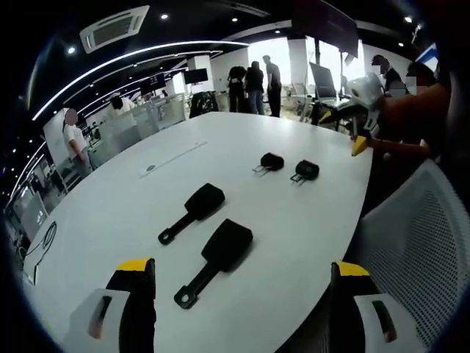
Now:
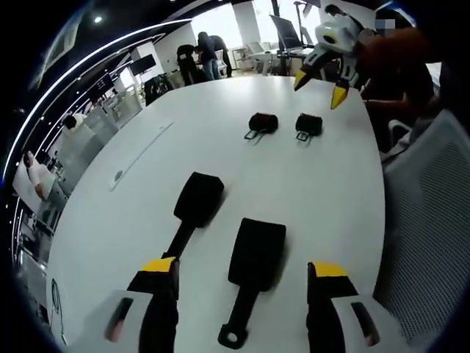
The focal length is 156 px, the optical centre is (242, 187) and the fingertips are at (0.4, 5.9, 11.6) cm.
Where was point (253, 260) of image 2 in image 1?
[221, 245]
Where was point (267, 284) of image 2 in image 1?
[227, 267]
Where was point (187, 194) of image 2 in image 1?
[198, 196]
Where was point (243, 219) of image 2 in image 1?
[226, 219]
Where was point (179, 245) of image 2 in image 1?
[179, 227]
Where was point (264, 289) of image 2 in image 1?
[224, 270]
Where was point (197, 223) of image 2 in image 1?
[198, 217]
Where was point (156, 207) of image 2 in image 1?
[173, 199]
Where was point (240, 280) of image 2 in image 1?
[209, 258]
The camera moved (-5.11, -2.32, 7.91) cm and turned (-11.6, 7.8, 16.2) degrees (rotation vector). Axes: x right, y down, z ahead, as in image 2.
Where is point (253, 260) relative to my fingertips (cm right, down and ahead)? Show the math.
In image 1: (221, 245)
Lens distortion: small
With the camera's turn undone = (221, 245) rotated by (11.6, -7.8, -16.2) degrees = (213, 219)
Parallax in y = 219 - 260 = -41 px
Pixels from centre = 219 - 187 = 32 px
Depth = (focal length * move down - pixels from centre * move ahead) / parallax = (156 * (-2.32) - 32 * 7.91) / (-41) = (-361.92 - 253.12) / (-41) = -615.04 / (-41) = 15.0 cm
Right of the camera: about 1.2 cm
Down from the camera: about 7.7 cm
From the fingertips = (right, down, depth) - fingertips = (1.2, 7.7, 15.0) - (0.4, 5.9, 11.6) = (0.8, 1.8, 3.4) cm
Between the fingers? no
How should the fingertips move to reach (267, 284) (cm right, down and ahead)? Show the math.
In image 1: (227, 267)
Lens distortion: too large to triangulate
Estimated depth: about 13.4 cm
Right of the camera: about 2.6 cm
Down from the camera: about 9.9 cm
From the fingertips = (right, down, depth) - fingertips = (2.6, 9.9, 13.4) - (0.4, 5.9, 11.6) = (2.2, 4.0, 1.8) cm
Between the fingers? no
